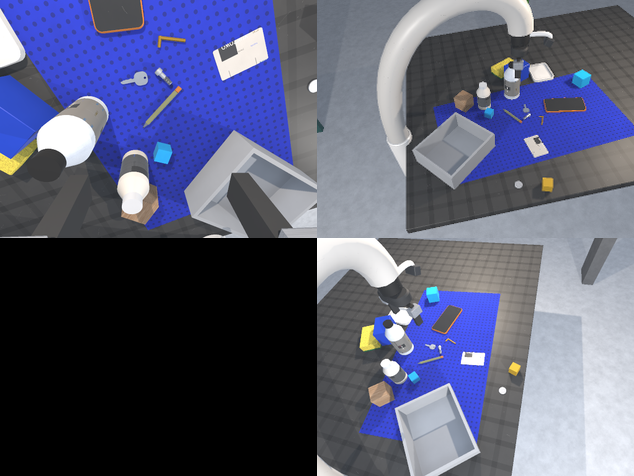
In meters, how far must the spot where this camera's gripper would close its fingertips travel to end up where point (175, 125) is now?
0.222

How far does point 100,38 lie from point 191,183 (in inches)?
13.19

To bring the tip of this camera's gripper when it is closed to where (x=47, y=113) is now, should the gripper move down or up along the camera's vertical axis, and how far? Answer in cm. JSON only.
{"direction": "up", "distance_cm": 5.2}

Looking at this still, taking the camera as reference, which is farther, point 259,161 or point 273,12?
point 259,161

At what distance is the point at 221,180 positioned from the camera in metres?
0.309

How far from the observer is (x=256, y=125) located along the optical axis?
0.344 m

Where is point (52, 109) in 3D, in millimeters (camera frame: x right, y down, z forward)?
(-181, -16, 292)

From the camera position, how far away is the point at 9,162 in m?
0.292

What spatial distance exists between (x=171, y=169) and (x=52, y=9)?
0.341 metres

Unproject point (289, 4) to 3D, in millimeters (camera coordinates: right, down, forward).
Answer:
(206, -179, 268)

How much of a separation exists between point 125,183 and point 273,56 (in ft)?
1.070

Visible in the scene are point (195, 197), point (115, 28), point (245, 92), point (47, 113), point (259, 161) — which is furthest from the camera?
point (259, 161)

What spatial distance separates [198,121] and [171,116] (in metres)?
0.056

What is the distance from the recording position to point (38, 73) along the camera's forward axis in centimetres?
27.5

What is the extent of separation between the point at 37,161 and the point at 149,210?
24.1 centimetres

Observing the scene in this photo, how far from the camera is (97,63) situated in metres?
0.276

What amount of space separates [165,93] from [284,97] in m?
0.229

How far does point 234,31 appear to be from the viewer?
0.275m

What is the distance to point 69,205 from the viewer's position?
8.3cm

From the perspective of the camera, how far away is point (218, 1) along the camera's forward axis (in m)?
0.258

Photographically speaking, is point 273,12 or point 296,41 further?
point 296,41

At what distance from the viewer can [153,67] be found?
0.936 feet

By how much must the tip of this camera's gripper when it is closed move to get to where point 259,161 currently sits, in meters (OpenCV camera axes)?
(0.221, 0.052, 0.265)

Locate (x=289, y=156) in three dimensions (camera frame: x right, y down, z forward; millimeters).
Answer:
(293, 85, 382)

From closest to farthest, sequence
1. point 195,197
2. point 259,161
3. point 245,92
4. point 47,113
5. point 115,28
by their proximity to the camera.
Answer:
point 115,28, point 47,113, point 245,92, point 195,197, point 259,161

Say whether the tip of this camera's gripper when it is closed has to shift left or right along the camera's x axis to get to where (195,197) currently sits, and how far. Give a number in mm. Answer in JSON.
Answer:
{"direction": "right", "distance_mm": 74}

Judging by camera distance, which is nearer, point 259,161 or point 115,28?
point 115,28
